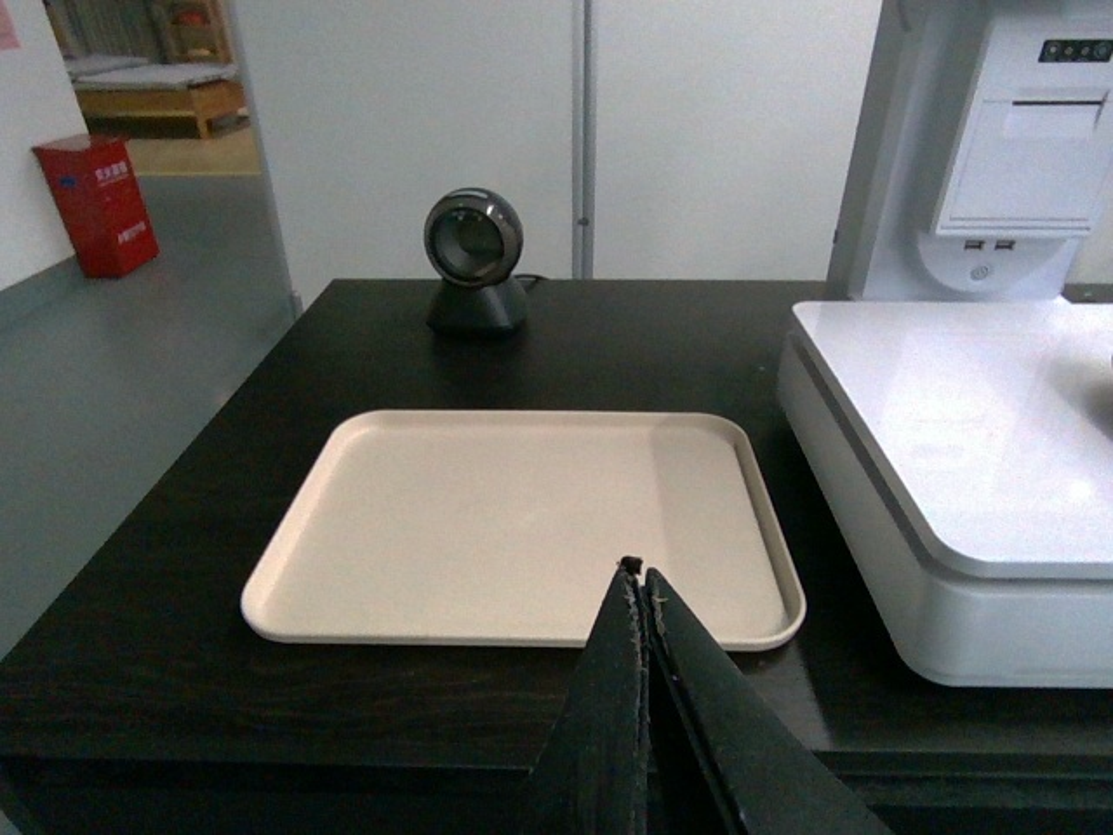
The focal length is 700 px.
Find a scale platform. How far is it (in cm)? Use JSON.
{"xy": [999, 607], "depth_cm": 29.8}
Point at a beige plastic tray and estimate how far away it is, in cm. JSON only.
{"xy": [435, 526], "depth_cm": 44.2}
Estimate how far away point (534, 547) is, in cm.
42.5
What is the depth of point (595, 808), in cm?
6.0
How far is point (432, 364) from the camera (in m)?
0.632
